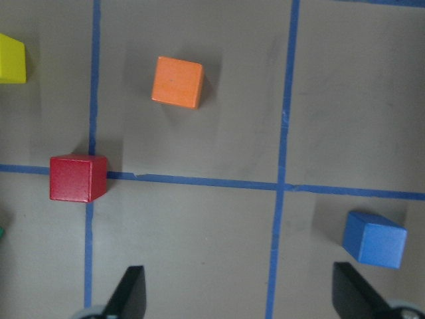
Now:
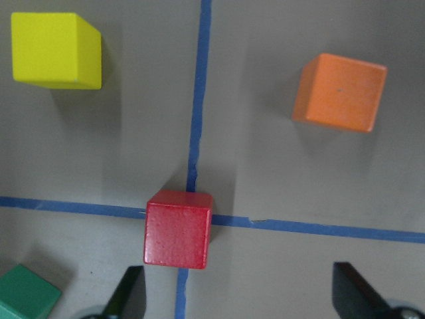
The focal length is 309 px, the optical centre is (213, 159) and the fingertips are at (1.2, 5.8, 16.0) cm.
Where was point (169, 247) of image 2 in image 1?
[66, 189]
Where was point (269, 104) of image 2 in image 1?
[143, 91]
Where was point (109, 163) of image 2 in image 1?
[33, 137]
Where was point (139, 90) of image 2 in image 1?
[53, 83]
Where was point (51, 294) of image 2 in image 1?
out of view
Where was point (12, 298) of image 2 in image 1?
out of view
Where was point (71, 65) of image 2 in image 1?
out of view
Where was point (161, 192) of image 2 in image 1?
[69, 154]
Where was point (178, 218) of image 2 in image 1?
[71, 168]
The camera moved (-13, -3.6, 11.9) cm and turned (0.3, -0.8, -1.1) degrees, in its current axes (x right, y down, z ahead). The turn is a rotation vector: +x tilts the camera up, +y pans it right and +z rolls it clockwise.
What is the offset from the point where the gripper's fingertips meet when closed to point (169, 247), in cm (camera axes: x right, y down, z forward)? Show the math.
In image 1: (66, 189)
Lens distortion: small
Without the rotation = (66, 189) rotated by (-0.3, 0.8, 1.1) degrees = (71, 188)
Disparity in x = 71 - 169 = -98 px
Pixels from centre = 71 - 213 = -142 px
Depth = (focal length * move right - pixels from centre * move ahead) / disparity = (309 * (-13) - (-142) * 11.9) / (-98) = (-4017 - (-1689.8)) / (-98) = -2327.2 / (-98) = 23.7 cm
Right of the camera = (x - centre x) * depth / focal length = (169 - 213) * 23.7 / 309 = -3.4 cm
Down from the camera = (y - centre y) * depth / focal length = (247 - 159) * 23.7 / 309 = 6.7 cm
Offset = (right, down, depth) - fingertips = (-3.4, 6.7, 23.7) - (1.2, 5.8, 16.0) = (-4.6, 0.9, 7.7) cm
Between the fingers? no
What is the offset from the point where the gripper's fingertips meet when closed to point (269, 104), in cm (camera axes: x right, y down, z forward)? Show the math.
In image 1: (143, 91)
Lens distortion: small
Without the rotation = (143, 91) rotated by (-0.3, 0.8, 1.1) degrees = (149, 92)
Disparity in x = 149 - 269 = -120 px
Pixels from centre = 149 - 213 = -64 px
Depth = (focal length * move right - pixels from centre * move ahead) / disparity = (309 * (-13) - (-64) * 11.9) / (-120) = (-4017 - (-761.6)) / (-120) = -3255.4 / (-120) = 27.1 cm
Right of the camera = (x - centre x) * depth / focal length = (269 - 213) * 27.1 / 309 = 4.9 cm
Down from the camera = (y - centre y) * depth / focal length = (104 - 159) * 27.1 / 309 = -4.8 cm
Offset = (right, down, depth) - fingertips = (4.9, -4.8, 27.1) - (1.2, 5.8, 16.0) = (3.7, -10.6, 11.1) cm
Between the fingers? no
